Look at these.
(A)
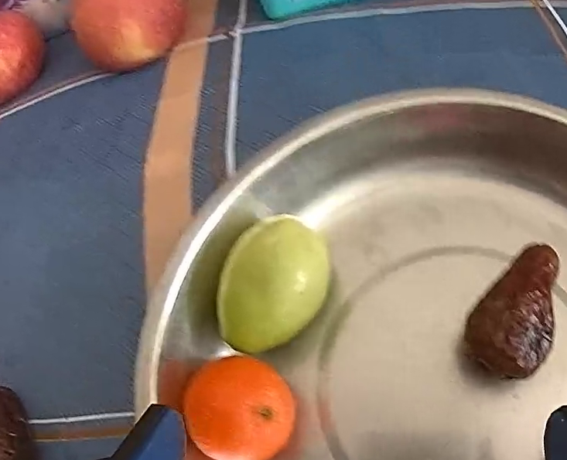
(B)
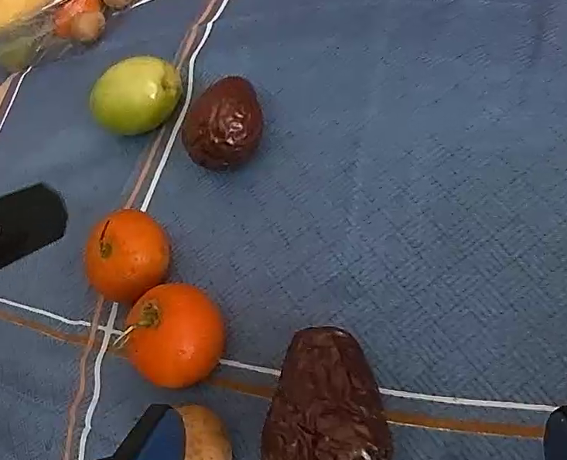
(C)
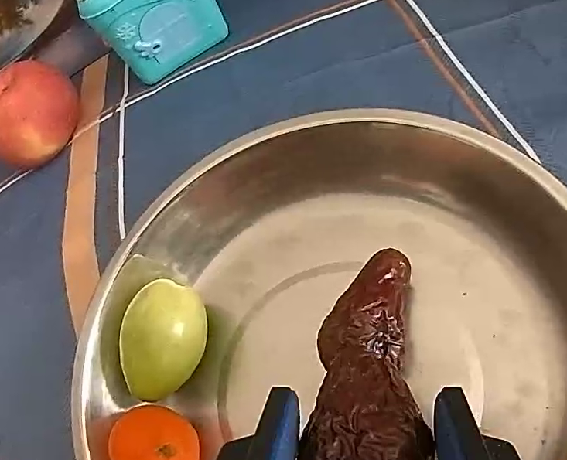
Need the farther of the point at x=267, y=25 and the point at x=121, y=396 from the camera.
point at x=267, y=25

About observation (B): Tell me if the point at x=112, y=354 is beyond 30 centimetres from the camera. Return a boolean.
false

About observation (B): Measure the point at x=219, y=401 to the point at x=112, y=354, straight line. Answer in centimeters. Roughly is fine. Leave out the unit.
6

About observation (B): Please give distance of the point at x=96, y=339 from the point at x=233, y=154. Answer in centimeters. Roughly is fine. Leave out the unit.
10

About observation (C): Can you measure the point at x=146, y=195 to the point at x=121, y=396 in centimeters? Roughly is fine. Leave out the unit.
11

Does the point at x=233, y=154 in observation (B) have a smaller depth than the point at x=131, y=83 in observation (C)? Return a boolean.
true

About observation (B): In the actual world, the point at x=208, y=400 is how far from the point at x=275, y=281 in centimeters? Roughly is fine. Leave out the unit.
5

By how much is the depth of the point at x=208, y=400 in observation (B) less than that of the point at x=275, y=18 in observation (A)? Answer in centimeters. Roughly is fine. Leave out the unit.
12

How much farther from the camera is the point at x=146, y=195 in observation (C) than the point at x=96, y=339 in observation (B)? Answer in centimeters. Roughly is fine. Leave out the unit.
6

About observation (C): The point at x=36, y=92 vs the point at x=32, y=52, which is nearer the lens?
point at x=36, y=92

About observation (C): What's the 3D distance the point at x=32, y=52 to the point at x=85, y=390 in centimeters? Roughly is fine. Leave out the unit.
29

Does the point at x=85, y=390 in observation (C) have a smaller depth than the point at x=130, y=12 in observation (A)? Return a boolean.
true

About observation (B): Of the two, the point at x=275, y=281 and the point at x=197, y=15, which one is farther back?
point at x=197, y=15

